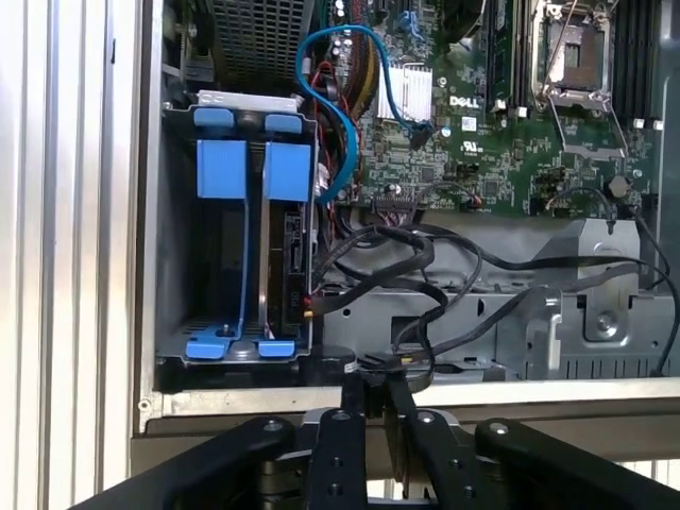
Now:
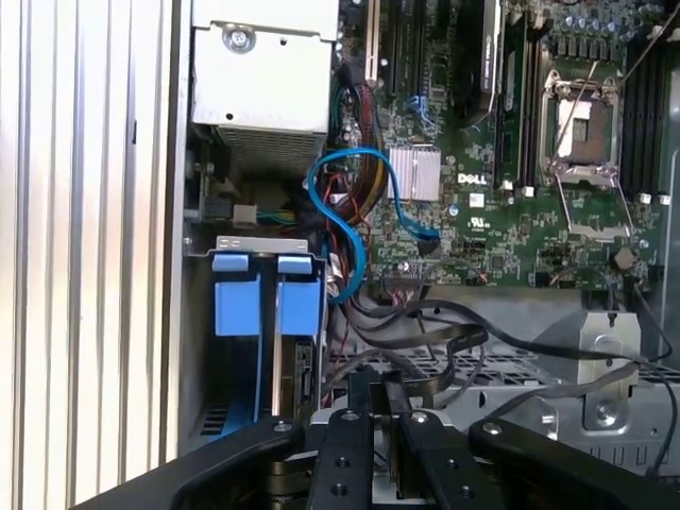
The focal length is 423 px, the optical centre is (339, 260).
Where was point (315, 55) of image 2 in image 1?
out of view
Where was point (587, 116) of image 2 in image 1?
[578, 41]
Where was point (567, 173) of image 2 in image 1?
[560, 97]
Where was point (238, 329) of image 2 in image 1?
[222, 192]
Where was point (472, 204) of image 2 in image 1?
[464, 128]
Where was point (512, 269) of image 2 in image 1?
[506, 195]
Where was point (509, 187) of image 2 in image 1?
[502, 107]
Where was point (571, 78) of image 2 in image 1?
[561, 2]
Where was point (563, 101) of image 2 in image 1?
[555, 25]
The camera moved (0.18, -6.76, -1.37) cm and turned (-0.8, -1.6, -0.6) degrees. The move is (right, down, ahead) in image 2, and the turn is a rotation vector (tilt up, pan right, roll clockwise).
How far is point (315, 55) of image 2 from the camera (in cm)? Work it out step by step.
Same point in image 1: out of view, so can't triangulate
Estimated depth: about 19.6 cm
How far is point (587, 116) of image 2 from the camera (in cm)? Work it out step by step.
Same point in image 1: (578, 41)
Lens distortion: small
Corrected for the turn = (578, 41) rotated by (0.8, 1.6, 0.6) degrees = (598, 32)
Disparity in y = 32 - 116 = -84 px
Pixels from centre = 32 - 260 = -228 px
Depth = (focal length * move down - pixels from centre * move ahead) / disparity = (423 * (-6.76) - (-228) * (-1.37)) / (-84) = (-2859.48 - 312.36) / (-84) = -3171.84 / (-84) = 37.8 cm
